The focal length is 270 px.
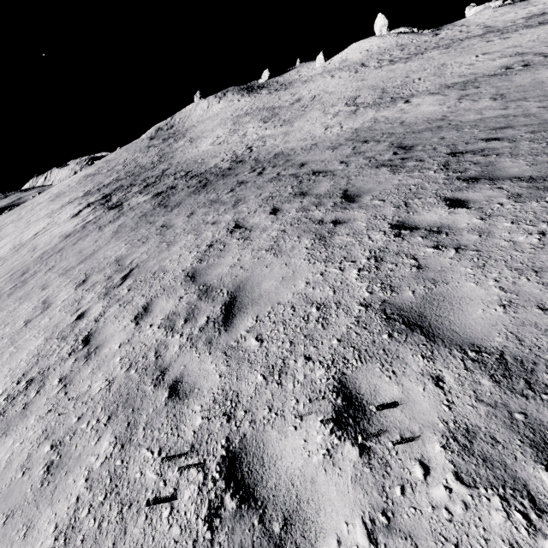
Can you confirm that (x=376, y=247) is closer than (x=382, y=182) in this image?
Yes

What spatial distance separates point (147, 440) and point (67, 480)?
0.85m

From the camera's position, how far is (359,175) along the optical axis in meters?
7.79

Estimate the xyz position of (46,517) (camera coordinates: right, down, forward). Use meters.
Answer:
(-2.06, 2.21, 2.48)

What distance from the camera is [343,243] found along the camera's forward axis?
15.5 ft

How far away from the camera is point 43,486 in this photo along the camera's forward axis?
2.75m

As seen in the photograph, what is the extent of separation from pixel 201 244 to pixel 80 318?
3081mm

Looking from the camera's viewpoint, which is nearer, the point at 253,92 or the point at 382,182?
the point at 382,182

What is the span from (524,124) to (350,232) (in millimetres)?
6622

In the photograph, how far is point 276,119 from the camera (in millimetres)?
31234

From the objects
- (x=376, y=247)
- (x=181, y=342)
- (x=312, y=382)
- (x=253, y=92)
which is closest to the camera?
(x=312, y=382)

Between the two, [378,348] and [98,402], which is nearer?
[378,348]

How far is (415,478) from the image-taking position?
5.92ft

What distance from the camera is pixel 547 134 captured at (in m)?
6.16

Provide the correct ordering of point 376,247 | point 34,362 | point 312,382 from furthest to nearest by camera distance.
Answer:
point 34,362, point 376,247, point 312,382

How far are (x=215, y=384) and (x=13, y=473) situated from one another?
2.41m

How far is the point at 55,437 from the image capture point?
324cm

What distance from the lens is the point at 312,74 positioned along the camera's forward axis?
5088cm

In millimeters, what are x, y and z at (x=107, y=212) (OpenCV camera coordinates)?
(-10067, -3701, 16562)

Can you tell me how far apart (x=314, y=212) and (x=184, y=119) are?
71.5 metres

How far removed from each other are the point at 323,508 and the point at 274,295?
2.58 meters

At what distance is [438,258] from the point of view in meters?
3.56

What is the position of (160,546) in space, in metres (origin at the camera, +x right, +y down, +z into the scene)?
(-0.83, 1.98, 1.99)
